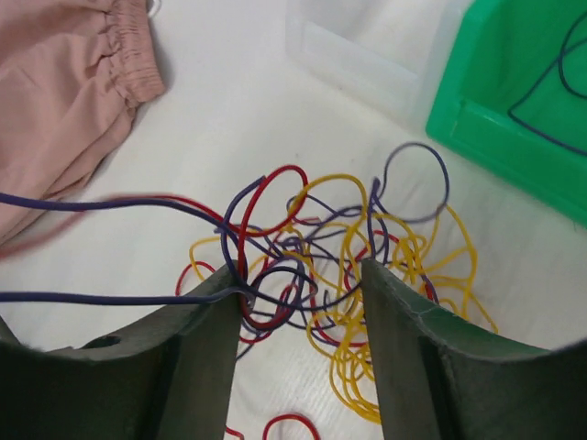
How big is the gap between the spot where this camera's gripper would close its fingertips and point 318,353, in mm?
117

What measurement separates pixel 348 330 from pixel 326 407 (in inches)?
1.87

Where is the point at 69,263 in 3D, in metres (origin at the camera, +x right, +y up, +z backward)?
(-0.206, -0.040, -0.368)

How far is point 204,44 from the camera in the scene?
364mm

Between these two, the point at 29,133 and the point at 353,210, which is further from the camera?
the point at 29,133

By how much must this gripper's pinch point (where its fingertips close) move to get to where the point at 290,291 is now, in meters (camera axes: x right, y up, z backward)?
(-0.005, -0.029, -0.111)

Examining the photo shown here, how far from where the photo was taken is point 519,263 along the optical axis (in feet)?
0.688

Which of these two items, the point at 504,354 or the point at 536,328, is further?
the point at 536,328

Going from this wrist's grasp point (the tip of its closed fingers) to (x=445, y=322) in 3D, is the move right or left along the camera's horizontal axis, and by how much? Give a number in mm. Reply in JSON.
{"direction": "right", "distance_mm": 30}

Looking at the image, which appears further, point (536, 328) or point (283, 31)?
point (283, 31)

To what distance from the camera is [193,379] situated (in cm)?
8.1

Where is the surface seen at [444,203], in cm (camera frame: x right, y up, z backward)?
(9.1, 1.0, -23.5)

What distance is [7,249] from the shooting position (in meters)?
0.414

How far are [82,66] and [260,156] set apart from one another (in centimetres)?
20.4

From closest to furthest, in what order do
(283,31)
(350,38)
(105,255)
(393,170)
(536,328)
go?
(536,328) → (393,170) → (350,38) → (283,31) → (105,255)

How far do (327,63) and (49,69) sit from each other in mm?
270

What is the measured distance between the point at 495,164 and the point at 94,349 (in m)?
0.196

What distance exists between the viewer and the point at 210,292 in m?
0.107

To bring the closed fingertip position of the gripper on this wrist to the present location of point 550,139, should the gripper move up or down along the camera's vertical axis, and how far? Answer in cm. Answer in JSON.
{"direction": "up", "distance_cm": 5.4}

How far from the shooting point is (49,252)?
1.261 ft

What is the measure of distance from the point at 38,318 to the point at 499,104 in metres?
0.413

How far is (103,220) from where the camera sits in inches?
14.27

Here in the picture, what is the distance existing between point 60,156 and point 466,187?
334mm

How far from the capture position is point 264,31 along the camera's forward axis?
0.336 m

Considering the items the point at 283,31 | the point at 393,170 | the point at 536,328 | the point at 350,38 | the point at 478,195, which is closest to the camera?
the point at 536,328

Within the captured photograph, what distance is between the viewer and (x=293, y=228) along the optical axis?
0.267 metres

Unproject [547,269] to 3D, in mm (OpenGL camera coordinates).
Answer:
(134, -26, -204)
